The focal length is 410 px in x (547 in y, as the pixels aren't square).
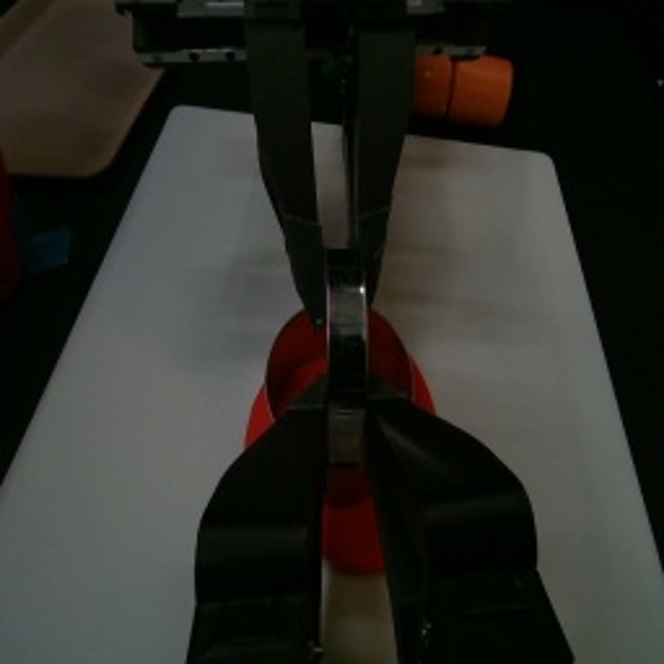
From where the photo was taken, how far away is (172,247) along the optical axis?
8.75 inches

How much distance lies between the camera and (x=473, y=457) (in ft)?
0.28

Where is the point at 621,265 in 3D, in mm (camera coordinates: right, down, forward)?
(168, -29, 233)

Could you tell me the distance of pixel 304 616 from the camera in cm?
6.9

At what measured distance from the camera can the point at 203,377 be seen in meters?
0.19

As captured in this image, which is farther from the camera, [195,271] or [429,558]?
[195,271]

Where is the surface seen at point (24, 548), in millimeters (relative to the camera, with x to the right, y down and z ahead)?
(-118, 62, 154)

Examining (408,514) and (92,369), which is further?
(92,369)

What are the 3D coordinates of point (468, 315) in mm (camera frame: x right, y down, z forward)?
(70, -7, 207)

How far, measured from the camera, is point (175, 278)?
21.3 centimetres

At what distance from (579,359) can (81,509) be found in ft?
0.75

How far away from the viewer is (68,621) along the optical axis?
0.14m

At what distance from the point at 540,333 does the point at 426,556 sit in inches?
6.34

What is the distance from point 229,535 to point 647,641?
0.17m

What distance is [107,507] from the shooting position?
0.16 metres

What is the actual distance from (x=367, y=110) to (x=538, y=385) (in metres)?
0.12

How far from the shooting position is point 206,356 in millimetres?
194

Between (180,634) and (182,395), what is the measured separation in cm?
7.3

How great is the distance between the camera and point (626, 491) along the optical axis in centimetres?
17.1

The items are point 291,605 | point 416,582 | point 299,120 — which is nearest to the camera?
point 291,605

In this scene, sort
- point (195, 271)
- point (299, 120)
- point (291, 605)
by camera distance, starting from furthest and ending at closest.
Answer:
point (195, 271) > point (299, 120) > point (291, 605)

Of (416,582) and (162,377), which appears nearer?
(416,582)

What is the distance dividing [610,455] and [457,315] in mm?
81
